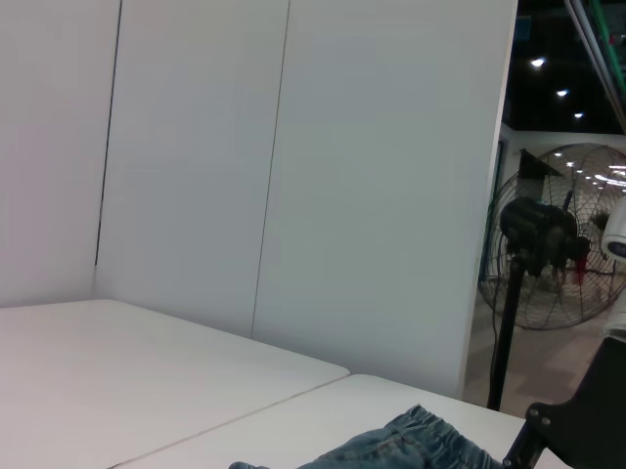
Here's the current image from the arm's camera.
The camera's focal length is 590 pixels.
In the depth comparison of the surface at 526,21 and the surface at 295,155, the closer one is the surface at 295,155.
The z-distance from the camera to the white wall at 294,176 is 105 cm.
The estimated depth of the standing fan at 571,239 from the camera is 169 cm.
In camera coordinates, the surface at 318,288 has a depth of 103 cm.
